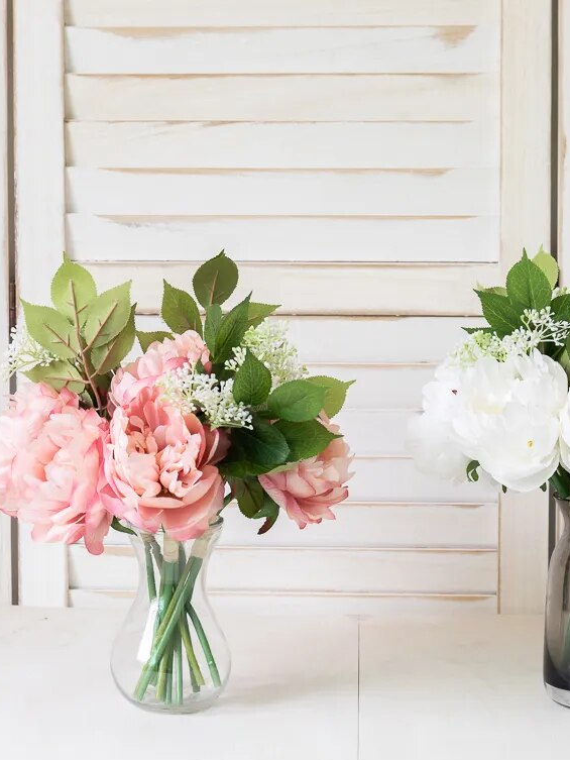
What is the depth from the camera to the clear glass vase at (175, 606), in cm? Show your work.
Opposite edges: (162, 533), (174, 714)
True span across the view ~ 17.2 cm
Span in pixels = sqrt((174 - 162)**2 + (714 - 533)**2) = 181 px
Focal length ~ 900 px
Distance = focal length * true span / span in pixels = 900 * 17.2 / 181 = 85.5 cm
